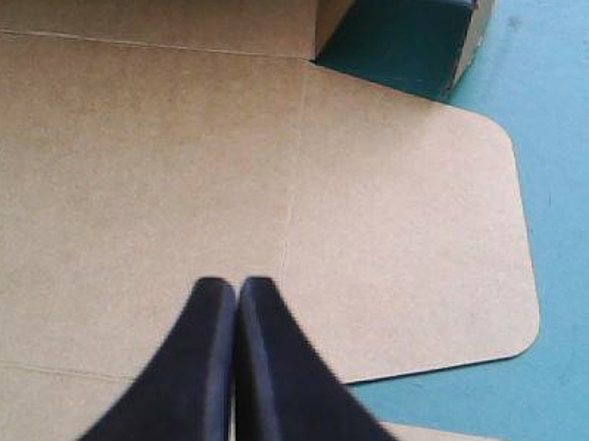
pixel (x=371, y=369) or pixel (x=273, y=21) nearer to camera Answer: Looks like pixel (x=371, y=369).
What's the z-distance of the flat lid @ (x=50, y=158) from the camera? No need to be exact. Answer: Roughly 32 cm.
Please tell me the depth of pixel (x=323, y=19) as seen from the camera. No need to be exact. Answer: 37 cm or so.
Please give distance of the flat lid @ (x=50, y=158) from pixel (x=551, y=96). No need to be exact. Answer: Roughly 24 cm.
